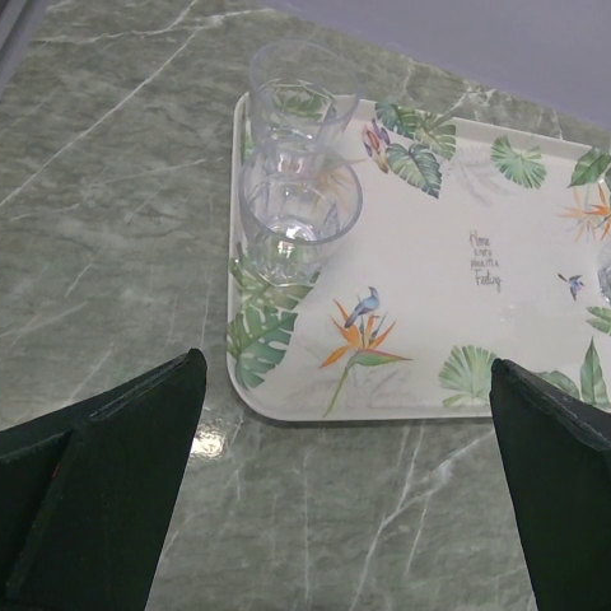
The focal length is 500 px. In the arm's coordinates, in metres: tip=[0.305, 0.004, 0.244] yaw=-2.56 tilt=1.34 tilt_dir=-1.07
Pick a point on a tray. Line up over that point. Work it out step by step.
Tray: pixel (485, 225)
Going straight down, the gripper lands at: (250, 466)
Error right in the picture: about 0.198 m
Error up in the picture: about 0.238 m
Picture right, in the arm's axes = (cos(yaw), sin(yaw)) = (cos(-2.56), sin(-2.56)) = (-0.836, -0.549)
Picture up, in the arm's axes = (-sin(yaw), cos(yaw)) = (0.549, -0.836)
Move = error right * picture right + error up * picture up = 0.198 * (-0.836, -0.549) + 0.238 * (0.549, -0.836) = (-0.035, -0.308) m
Target = tip + move = (0.305, 0.004) + (-0.035, -0.308) = (0.270, -0.304) m
Length of the move = sqrt((-0.035)^2 + (-0.308)^2) = 0.310 m
Lined up before moving (within 0.02 m)? 0.310 >= 0.02, so no
